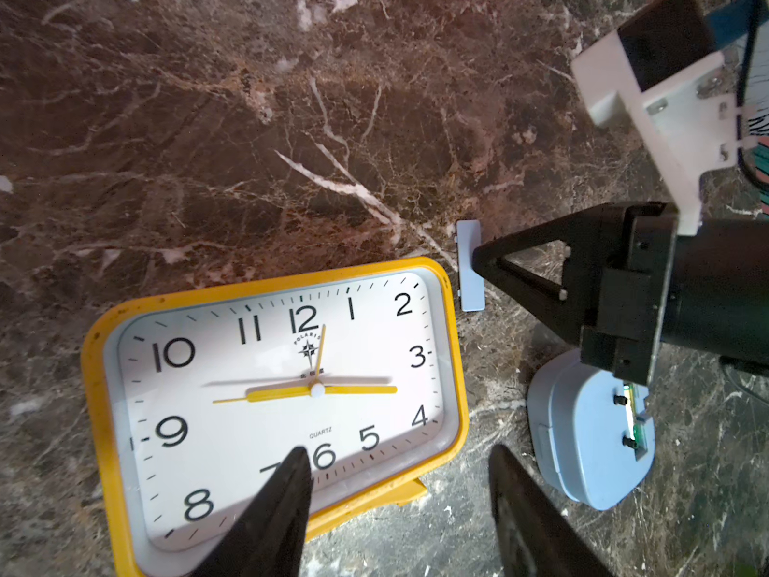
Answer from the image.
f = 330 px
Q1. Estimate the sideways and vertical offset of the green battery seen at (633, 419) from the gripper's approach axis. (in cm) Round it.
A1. right by 17 cm / down by 10 cm

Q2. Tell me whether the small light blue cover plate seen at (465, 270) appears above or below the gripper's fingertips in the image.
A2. above

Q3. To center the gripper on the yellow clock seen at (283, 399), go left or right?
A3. left

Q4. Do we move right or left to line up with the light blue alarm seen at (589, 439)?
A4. right

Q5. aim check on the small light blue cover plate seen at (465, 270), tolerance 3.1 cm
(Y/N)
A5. N

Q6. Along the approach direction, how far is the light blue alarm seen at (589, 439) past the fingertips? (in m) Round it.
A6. around 0.08 m

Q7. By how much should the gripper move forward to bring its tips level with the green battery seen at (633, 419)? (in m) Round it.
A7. around 0.11 m

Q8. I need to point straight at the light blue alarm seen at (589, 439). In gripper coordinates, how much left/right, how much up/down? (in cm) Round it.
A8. right by 13 cm / down by 10 cm

